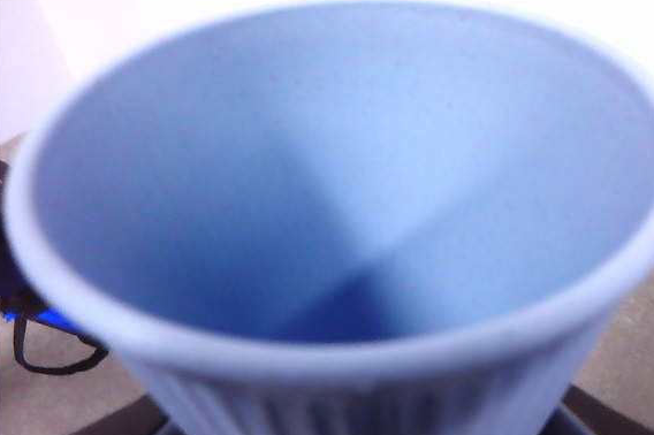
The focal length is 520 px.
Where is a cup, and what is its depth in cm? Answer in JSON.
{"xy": [355, 227], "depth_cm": 12.6}
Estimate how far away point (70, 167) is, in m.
0.075
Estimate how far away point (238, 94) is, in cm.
10.2
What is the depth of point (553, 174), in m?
0.093
